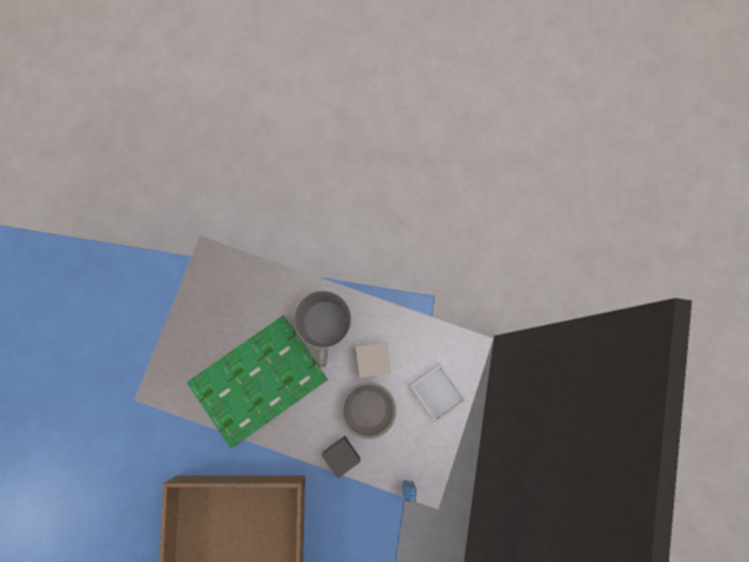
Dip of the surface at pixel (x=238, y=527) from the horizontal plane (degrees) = 0
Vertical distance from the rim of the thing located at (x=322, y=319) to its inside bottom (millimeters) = 80
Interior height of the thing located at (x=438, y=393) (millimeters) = 12
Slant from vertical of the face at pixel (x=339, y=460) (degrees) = 90
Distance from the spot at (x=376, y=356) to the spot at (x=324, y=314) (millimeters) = 113
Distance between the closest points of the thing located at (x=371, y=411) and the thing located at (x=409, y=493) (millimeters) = 78
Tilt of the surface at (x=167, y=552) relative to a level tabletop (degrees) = 88
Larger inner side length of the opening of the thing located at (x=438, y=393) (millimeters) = 62
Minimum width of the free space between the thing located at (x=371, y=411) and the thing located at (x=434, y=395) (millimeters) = 32
